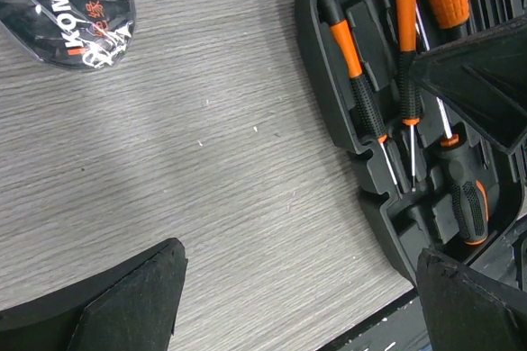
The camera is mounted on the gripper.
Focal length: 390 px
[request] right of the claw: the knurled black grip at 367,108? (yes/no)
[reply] Yes
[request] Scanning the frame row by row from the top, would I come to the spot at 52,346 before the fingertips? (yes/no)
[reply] No.
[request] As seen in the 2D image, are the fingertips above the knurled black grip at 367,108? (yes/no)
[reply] No.
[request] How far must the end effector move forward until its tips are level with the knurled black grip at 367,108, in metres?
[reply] 0.121 metres or so.
